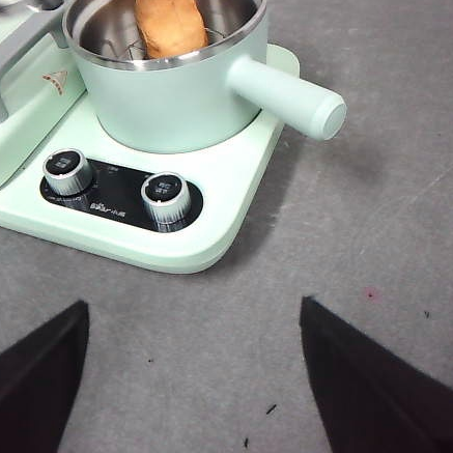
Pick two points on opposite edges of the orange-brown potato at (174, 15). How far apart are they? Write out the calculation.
Actual size: about 4.9 cm
Opposite edges: (138, 28), (198, 8)
Size in the image = sqrt((198 - 138)^2 + (28 - 8)^2) = 63 px
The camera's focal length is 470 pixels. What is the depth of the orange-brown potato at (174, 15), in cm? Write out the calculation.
Distance = focal length * actual size / size in the image = 470 * 4.9 / 63 = 36.6 cm
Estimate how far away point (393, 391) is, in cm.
7.7
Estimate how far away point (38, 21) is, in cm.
39.5
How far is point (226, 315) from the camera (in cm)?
33.8
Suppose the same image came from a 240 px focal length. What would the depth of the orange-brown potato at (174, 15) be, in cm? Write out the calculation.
Distance = focal length * actual size / size in the image = 240 * 4.9 / 63 = 18.7 cm
